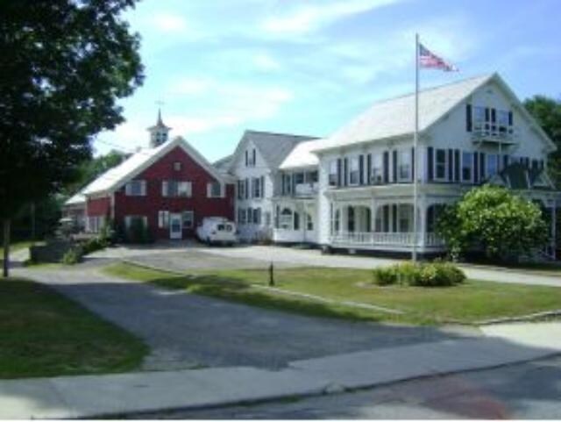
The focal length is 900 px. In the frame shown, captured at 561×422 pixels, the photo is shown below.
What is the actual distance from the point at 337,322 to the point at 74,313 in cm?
611

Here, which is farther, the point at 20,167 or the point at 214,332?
the point at 20,167

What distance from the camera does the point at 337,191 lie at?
53.7m

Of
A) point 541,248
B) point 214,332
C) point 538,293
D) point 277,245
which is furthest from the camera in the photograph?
point 277,245

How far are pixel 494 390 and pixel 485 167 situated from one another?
128 feet

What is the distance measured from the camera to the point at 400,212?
50.4 meters

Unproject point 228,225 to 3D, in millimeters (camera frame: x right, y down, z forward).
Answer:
(-3734, 1067, 64688)

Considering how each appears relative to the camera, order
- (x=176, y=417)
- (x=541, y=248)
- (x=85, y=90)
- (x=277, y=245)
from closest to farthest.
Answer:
(x=176, y=417), (x=85, y=90), (x=541, y=248), (x=277, y=245)

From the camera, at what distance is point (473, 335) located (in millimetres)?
18484

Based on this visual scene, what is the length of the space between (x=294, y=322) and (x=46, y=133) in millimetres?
15034

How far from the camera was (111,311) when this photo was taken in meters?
22.4

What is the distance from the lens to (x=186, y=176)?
2761 inches

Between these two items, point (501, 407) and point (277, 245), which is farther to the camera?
point (277, 245)

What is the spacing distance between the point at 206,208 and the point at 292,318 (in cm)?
5041

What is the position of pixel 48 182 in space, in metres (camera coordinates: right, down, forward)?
(-8.43, -1.05, 32.84)

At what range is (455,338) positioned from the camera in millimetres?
17875

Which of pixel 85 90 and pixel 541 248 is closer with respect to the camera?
pixel 85 90

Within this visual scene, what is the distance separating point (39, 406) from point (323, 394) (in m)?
3.68

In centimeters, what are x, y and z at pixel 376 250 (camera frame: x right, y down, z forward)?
(526, 216, 4953)

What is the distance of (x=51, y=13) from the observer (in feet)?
93.8

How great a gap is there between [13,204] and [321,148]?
26.3 m

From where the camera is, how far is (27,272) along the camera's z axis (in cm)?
4284

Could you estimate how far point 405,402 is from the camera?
1142 centimetres
